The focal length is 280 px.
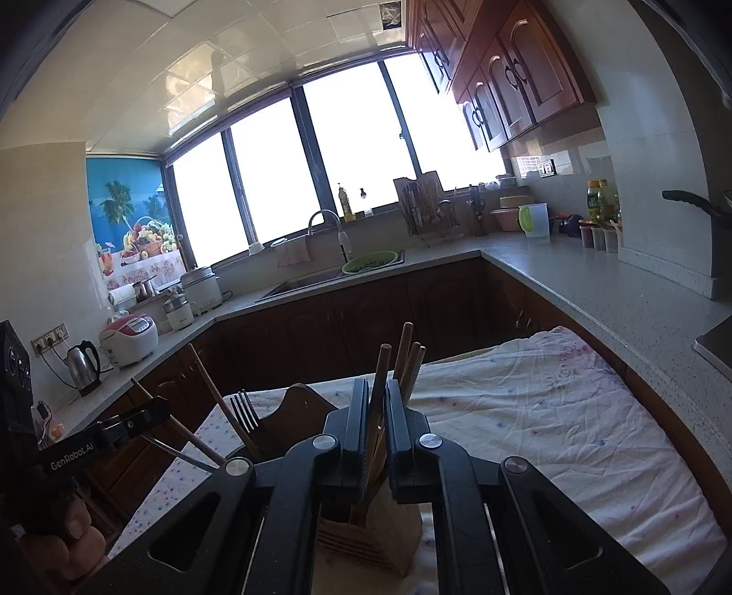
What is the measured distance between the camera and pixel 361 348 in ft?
4.515

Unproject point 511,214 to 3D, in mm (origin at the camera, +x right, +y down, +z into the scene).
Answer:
(757, -543, 1333)

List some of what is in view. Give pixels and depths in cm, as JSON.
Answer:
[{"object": "fork", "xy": [242, 412], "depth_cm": 23.4}]

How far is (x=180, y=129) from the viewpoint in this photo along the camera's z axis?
157.5 centimetres

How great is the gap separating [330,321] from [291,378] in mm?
432

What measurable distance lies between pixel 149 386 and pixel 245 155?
5.875ft

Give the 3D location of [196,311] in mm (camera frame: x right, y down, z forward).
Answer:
(-1117, -22, 1555)

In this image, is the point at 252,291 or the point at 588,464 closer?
the point at 588,464

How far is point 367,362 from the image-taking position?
1.400 m

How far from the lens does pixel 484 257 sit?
43.11 inches

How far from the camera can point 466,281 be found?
119.9cm

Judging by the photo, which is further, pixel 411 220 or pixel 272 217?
pixel 272 217

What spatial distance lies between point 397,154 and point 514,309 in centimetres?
139.6

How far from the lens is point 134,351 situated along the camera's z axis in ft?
3.055

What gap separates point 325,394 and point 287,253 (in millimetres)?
1485

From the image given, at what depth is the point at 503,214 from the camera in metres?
1.362

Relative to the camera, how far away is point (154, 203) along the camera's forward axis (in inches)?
66.42

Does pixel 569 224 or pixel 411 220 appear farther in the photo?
pixel 411 220
